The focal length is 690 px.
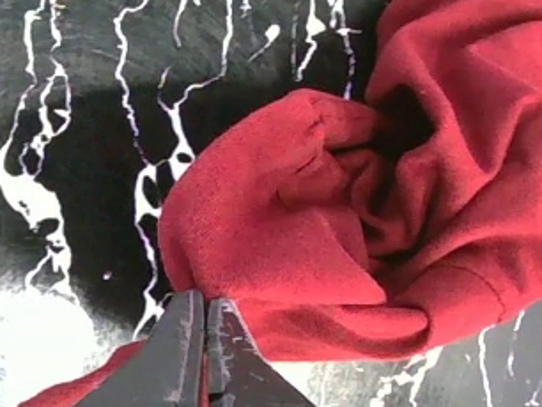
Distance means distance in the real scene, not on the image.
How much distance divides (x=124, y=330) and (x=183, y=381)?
0.196 meters

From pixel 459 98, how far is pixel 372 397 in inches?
6.25

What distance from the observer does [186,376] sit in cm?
9.6

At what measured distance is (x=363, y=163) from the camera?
26.8 cm

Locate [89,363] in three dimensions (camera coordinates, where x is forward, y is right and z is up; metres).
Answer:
(0.275, -0.074, -0.065)

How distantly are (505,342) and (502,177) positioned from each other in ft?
0.535

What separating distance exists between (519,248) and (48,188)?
17.6cm

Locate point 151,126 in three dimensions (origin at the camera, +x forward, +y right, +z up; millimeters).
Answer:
(275, -48, 31)

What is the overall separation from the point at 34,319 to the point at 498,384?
0.845 ft

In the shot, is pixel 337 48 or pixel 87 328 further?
pixel 337 48

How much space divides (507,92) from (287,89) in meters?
0.090

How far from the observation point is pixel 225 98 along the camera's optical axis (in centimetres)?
28.9

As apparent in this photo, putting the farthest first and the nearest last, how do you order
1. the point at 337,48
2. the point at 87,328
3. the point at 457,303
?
1. the point at 337,48
2. the point at 87,328
3. the point at 457,303

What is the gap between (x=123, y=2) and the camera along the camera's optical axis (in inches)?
10.37

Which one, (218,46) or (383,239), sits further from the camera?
(218,46)

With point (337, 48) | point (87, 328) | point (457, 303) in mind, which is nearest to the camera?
point (457, 303)

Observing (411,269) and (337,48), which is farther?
(337,48)

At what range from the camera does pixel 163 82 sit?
10.83 inches

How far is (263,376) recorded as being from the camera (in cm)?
9.7

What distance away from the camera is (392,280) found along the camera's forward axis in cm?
25.9

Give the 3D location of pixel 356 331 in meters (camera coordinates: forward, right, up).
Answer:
(0.220, 0.027, -0.041)

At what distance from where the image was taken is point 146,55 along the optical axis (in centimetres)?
27.0

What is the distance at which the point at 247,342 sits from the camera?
11.2 centimetres
